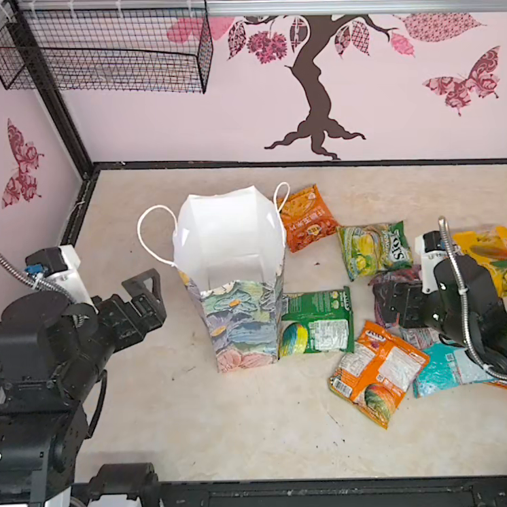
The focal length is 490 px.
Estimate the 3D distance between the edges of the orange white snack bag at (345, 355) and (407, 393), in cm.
12.4
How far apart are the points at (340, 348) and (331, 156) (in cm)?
52.3
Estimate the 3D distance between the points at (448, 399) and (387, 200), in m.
0.46
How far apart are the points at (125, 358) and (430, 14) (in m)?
0.90
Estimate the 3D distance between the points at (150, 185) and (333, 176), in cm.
44.7
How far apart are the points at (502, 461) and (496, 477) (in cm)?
2.9
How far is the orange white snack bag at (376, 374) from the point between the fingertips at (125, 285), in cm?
45.6
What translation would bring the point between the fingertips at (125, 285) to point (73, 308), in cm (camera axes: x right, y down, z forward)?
2.3, -1.0, -20.3
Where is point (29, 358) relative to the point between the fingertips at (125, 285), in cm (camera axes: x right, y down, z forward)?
-0.2, 2.8, -23.1
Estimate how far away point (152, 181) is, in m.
1.21
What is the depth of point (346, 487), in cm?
78.5
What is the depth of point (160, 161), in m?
1.27
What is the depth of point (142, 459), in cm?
80.4
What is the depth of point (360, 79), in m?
1.11
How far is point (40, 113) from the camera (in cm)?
108.1
